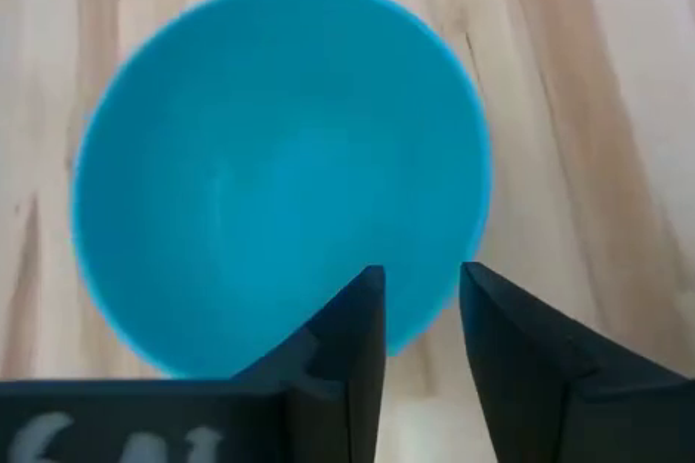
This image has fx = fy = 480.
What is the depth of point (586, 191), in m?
0.220
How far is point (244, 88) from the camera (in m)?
0.211
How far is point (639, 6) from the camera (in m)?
0.236
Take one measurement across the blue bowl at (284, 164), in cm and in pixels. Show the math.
Real size ≈ 14.9 cm
Edges: (73, 205), (489, 144)
Size in the image = sqrt((489 - 73)^2 + (205 - 144)^2) = 420 px
